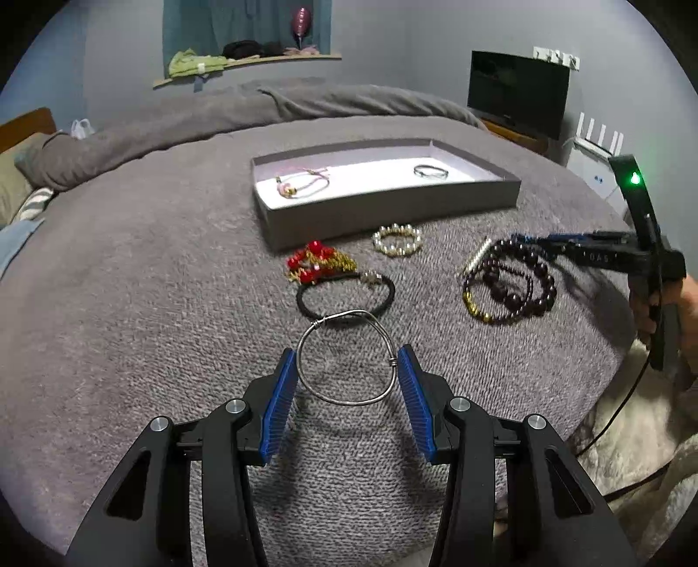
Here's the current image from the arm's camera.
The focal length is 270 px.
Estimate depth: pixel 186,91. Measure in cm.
141.1 centimeters
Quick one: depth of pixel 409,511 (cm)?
9.6 centimeters
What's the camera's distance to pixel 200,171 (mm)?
399 millimeters
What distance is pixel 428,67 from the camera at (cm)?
173.5 centimeters
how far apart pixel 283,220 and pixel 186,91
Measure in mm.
2312 millimeters
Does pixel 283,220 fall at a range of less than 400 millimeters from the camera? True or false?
true
